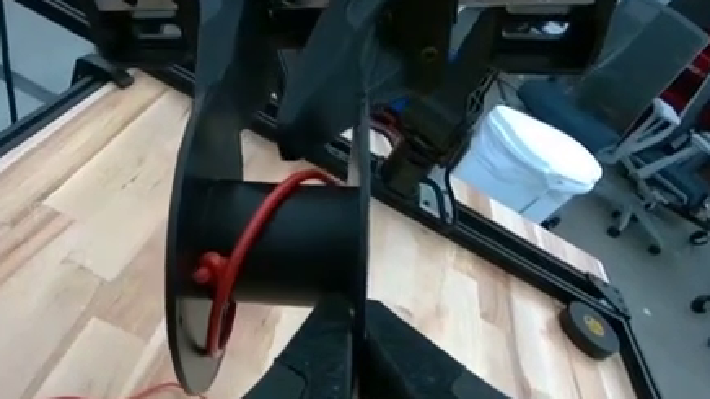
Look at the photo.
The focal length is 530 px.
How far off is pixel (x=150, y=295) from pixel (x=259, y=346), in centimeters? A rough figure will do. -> 10 cm
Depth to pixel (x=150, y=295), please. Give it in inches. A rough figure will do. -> 16 in
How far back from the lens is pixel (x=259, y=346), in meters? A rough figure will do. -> 0.41 m
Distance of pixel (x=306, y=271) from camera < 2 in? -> no
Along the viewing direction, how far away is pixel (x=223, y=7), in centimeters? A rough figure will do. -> 14 cm
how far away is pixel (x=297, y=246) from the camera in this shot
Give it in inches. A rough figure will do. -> 5 in
